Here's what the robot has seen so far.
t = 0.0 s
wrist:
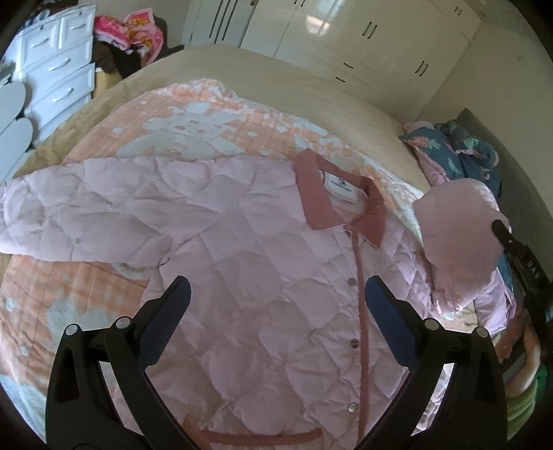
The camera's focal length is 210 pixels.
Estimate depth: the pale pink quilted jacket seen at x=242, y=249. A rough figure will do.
About 11 inches

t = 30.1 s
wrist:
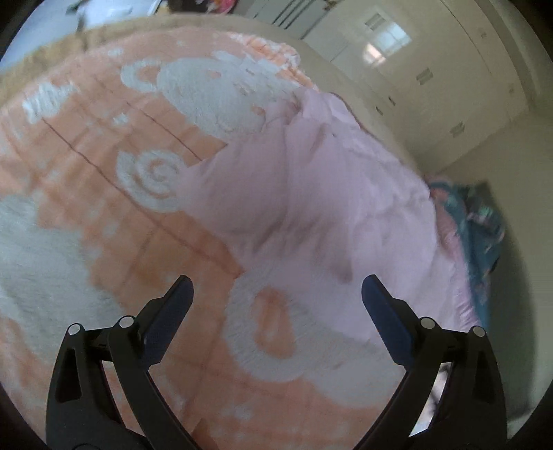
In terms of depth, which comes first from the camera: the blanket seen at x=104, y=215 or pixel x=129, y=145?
The blanket seen at x=104, y=215

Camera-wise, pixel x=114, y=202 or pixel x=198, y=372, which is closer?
Pixel x=198, y=372

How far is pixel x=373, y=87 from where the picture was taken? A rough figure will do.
About 72 inches

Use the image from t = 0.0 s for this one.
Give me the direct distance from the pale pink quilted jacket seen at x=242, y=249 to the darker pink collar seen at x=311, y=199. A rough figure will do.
About 7 inches

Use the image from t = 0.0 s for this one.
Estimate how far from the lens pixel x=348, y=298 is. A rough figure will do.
About 13 inches

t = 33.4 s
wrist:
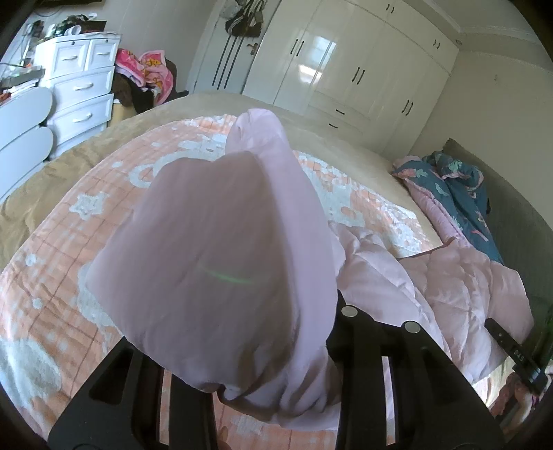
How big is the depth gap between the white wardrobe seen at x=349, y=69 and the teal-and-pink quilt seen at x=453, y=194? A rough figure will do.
About 37 inches

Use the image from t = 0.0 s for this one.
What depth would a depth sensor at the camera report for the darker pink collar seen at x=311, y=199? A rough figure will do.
About 15 inches

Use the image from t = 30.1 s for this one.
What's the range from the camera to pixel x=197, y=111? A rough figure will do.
About 8 inches

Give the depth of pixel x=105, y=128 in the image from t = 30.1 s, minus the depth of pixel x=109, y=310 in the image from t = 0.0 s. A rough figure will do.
-2 inches

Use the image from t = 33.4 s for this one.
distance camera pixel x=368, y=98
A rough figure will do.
About 83 inches

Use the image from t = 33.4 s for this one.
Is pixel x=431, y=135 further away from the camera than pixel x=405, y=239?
Yes

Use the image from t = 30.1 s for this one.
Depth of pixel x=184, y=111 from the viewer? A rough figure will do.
About 7 inches

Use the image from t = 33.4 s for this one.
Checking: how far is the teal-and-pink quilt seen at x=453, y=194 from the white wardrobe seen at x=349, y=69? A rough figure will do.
About 74 inches

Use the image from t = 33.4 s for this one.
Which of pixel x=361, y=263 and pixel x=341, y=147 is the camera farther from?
Pixel x=341, y=147

